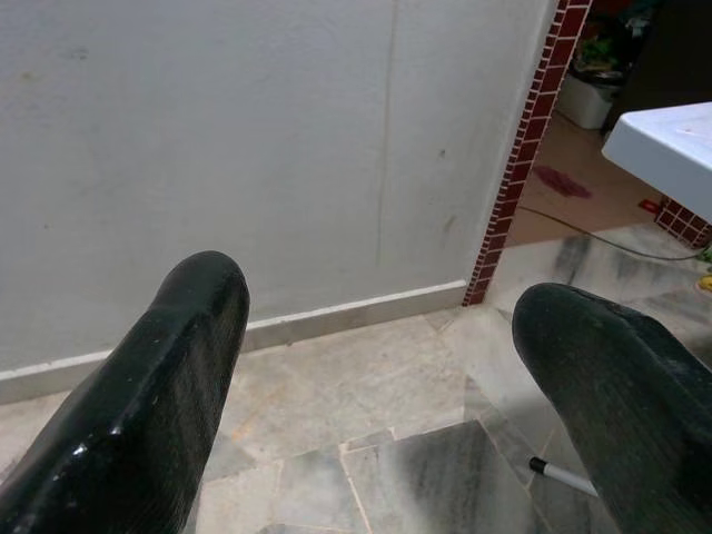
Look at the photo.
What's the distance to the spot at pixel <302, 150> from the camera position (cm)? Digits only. 81.8
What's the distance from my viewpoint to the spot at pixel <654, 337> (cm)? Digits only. 7.2
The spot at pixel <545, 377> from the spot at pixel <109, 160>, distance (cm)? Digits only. 78.8
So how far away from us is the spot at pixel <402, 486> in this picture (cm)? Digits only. 89.4
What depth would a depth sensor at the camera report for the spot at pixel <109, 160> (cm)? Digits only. 71.9
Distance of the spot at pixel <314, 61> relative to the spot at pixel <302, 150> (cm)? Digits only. 15.4
